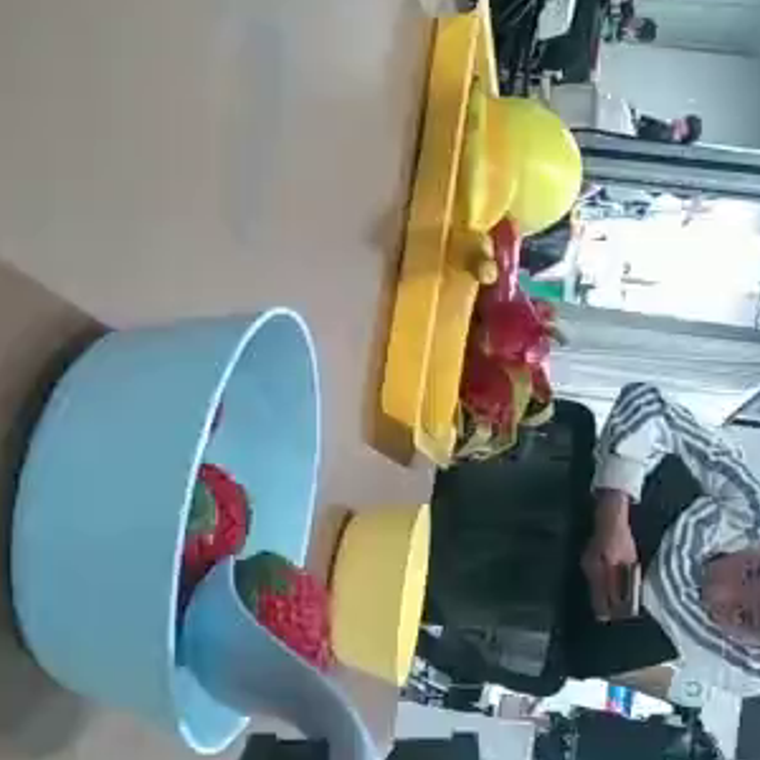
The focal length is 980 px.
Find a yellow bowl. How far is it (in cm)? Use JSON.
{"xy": [381, 563], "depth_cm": 58.7}
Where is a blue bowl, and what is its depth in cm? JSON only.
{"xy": [122, 439], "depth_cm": 21.3}
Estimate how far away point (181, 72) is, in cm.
29.1
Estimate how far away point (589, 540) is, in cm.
158.3
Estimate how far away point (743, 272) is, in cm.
683.0
